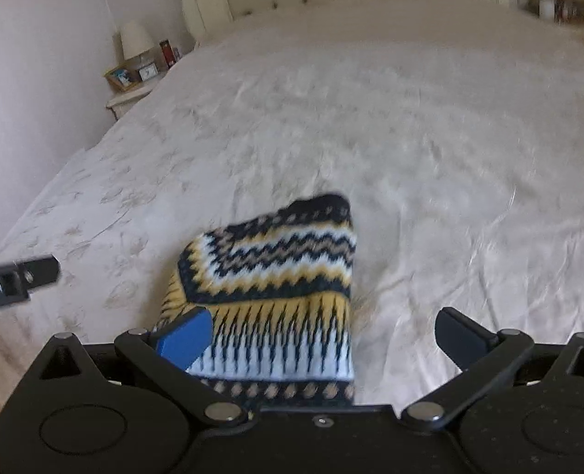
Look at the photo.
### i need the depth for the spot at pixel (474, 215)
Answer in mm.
Measured from the camera, the spot at pixel (474, 215) is 377 mm away.

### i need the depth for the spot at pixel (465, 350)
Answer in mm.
Measured from the camera, the spot at pixel (465, 350) is 98 mm away.

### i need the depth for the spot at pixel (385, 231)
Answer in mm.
Measured from the camera, the spot at pixel (385, 231) is 394 mm away.

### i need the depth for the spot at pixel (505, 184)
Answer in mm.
Measured from the camera, the spot at pixel (505, 184) is 391 mm away.

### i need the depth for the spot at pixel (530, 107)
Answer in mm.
Measured from the camera, the spot at pixel (530, 107) is 475 mm away.

